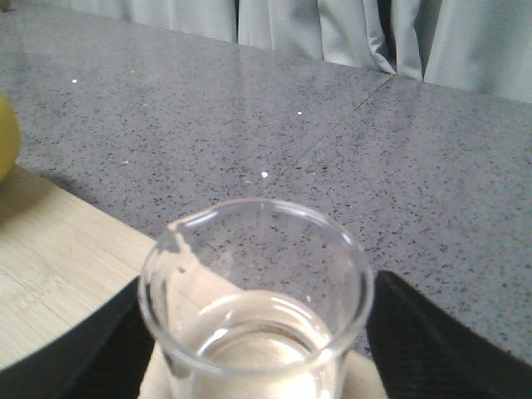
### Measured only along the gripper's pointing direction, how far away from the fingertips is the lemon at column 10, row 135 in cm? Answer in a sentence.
To be level with the lemon at column 10, row 135, the gripper must still advance 9.1 centimeters.

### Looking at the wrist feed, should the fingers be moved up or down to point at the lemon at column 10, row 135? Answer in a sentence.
Per the wrist feed, pointing the jaws at the lemon at column 10, row 135 needs a move up.

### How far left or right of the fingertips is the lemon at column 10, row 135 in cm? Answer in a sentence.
The lateral move that lines the hand up with the lemon at column 10, row 135 is 11.9 centimeters to the left.

